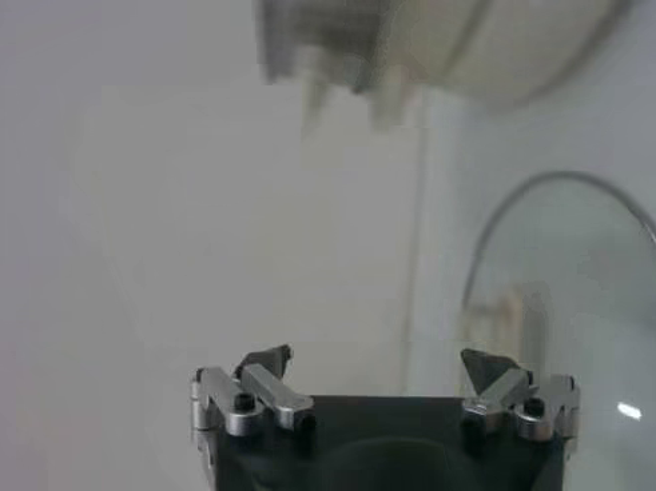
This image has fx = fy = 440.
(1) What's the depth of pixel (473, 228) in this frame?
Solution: 466mm.
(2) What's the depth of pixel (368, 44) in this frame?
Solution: 264mm.
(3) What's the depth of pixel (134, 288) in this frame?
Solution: 656mm.
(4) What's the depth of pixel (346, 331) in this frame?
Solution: 672mm.
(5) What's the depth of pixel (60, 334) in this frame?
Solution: 655mm.
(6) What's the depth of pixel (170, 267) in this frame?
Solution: 656mm.
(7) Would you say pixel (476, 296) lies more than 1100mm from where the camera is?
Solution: No.
